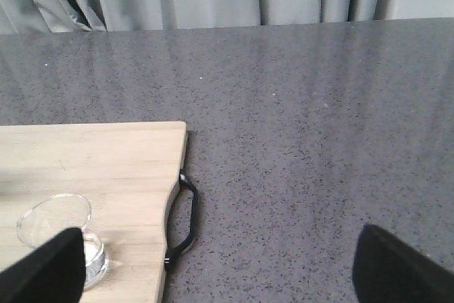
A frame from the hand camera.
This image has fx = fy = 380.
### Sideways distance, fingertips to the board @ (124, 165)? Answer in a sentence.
Measured left/right from the fingertips, the board sits 10 centimetres left.

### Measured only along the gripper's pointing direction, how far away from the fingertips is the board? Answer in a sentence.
Only counting the approach direction, the board is forward of the fingertip plane by 27 centimetres.

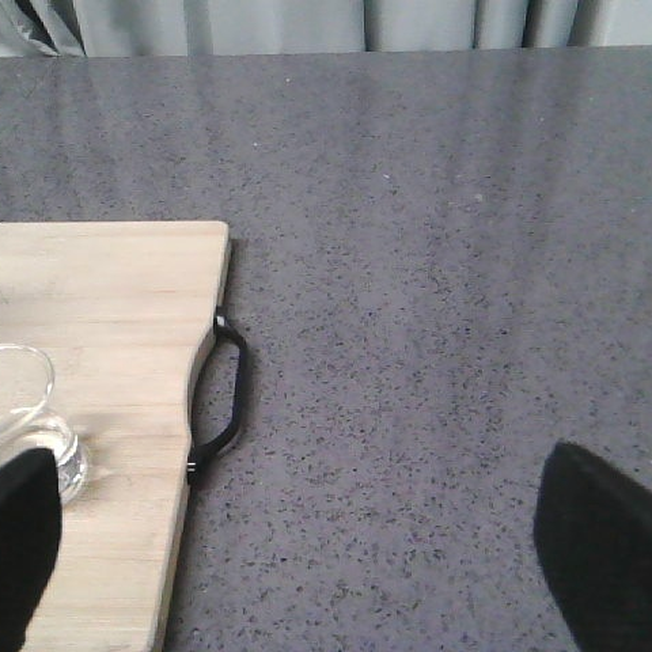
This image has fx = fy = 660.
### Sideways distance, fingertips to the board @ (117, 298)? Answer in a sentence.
Measured left/right from the fingertips, the board sits 11 centimetres left.

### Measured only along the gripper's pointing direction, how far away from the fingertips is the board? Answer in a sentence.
Only counting the approach direction, the board is forward of the fingertip plane by 27 centimetres.

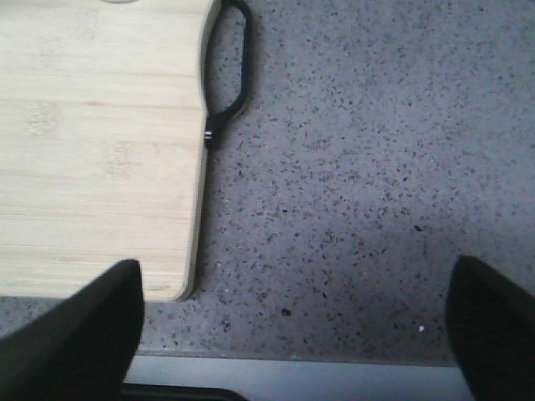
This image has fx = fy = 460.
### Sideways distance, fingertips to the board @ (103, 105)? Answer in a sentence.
Measured left/right from the fingertips, the board sits 11 centimetres left.

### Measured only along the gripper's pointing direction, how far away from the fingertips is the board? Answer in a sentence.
Only counting the approach direction, the board is forward of the fingertip plane by 15 centimetres.

